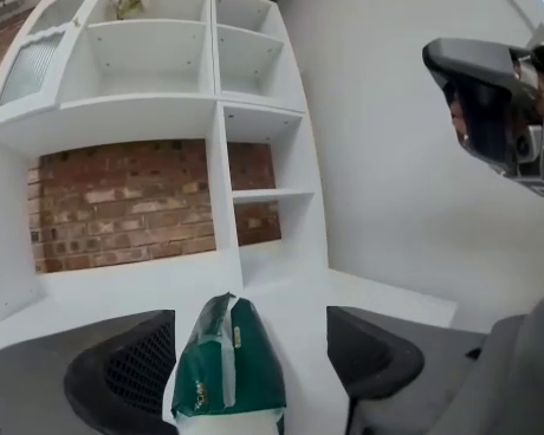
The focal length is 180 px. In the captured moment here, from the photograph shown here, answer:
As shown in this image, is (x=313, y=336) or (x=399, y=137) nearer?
(x=313, y=336)

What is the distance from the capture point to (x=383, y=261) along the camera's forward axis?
725 millimetres

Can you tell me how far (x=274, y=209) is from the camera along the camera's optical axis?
0.884 m

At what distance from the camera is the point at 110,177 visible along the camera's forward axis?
519 mm

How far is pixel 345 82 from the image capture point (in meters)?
0.741

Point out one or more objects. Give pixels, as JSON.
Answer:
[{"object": "pack", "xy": [227, 371]}]

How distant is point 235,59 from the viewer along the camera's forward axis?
585 mm

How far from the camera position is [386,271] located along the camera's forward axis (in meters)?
0.718

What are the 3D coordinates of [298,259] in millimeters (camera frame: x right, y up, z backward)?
(104, -163, -683)

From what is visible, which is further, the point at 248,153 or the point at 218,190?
the point at 248,153

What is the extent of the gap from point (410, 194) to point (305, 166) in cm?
43.8

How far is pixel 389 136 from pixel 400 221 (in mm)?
350

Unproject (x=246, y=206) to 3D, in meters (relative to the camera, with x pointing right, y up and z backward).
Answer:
(-0.116, 0.052, -0.812)

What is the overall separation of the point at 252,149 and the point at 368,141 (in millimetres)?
529

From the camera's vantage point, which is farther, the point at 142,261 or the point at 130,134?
the point at 142,261

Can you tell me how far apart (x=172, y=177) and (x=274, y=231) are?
0.532 m

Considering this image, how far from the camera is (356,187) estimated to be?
32.05 inches

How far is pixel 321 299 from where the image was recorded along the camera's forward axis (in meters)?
0.398
